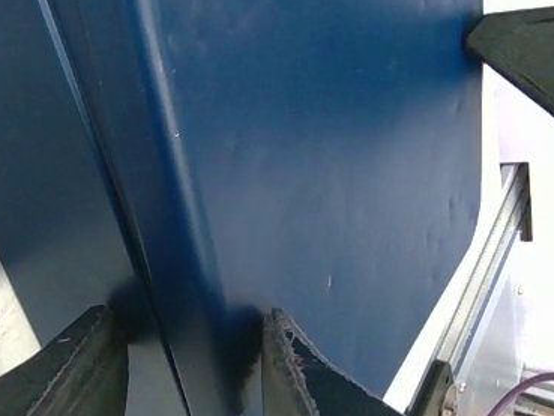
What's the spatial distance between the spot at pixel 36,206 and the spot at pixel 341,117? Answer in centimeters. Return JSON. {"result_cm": 8}
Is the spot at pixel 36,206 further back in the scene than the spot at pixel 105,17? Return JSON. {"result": true}
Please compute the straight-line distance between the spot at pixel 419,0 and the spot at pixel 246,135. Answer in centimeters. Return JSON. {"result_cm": 10}
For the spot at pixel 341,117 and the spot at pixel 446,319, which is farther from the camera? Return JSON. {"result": "spot at pixel 446,319"}
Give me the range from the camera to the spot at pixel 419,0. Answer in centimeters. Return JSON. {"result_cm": 20}
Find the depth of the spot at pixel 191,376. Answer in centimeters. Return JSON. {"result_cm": 13}
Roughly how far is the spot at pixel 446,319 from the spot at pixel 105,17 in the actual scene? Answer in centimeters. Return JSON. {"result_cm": 43}
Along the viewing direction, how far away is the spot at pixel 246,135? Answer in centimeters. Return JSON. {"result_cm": 13}
